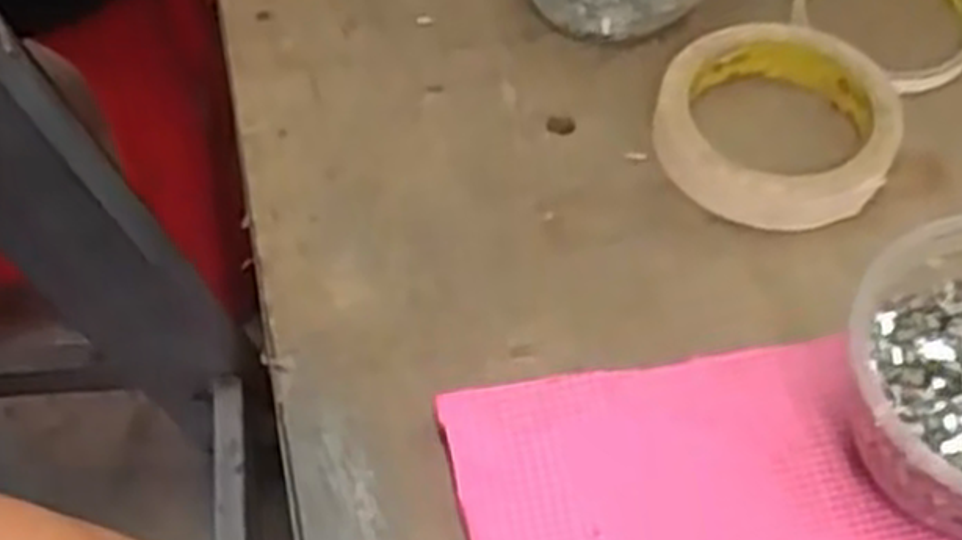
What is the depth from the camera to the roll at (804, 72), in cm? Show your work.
Edge pixels: (651, 127), (904, 127)
Physical span across the line of sight ≈ 10.7 cm
Span in the image = 904 - 651 = 253 px
Focal length ≈ 1250 px
Depth = focal length × physical span / span in the image = 1250 × 10.7 / 253 = 52.9 cm
